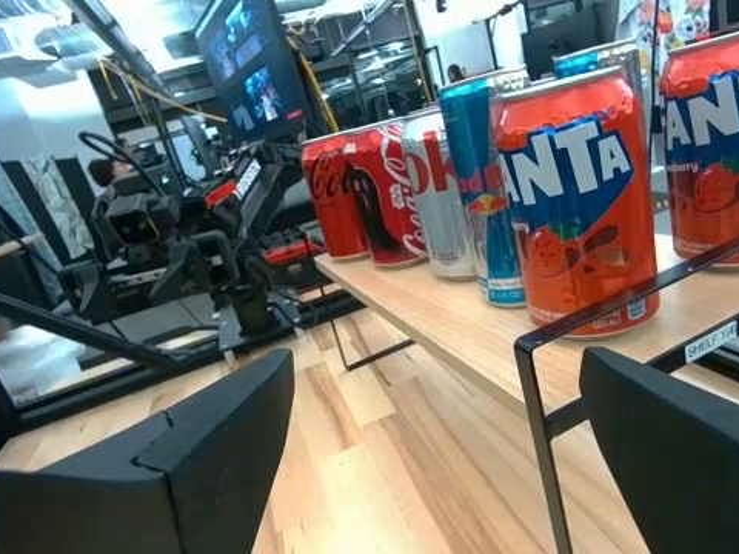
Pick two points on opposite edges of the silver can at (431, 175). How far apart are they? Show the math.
True size ~ 12.0 cm
Edges: (417, 113), (455, 277)
Size in pixels = sqrt((455 - 417)**2 + (277 - 113)**2) = 168 px
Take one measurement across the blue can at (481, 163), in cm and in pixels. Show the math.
True size ~ 12.6 cm
Edges: (480, 286), (483, 74)
Size in pixels = sqrt((483 - 480)**2 + (286 - 74)**2) = 212 px
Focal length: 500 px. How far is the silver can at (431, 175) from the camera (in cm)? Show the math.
Distance from the camera = focal length * true size / size in pixels = 500 * 12.0 / 168 = 35.7 cm
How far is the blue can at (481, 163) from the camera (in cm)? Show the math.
Distance from the camera = focal length * true size / size in pixels = 500 * 12.6 / 212 = 29.7 cm
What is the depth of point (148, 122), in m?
4.78
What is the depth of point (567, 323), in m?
0.20
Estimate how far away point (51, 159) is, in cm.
432.4
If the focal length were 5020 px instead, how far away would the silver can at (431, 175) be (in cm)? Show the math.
Distance from the camera = focal length * true size / size in pixels = 5020 * 12.0 / 168 = 358.6 cm
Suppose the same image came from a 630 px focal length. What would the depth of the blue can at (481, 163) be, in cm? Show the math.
Distance from the camera = focal length * true size / size in pixels = 630 * 12.6 / 212 = 37.4 cm
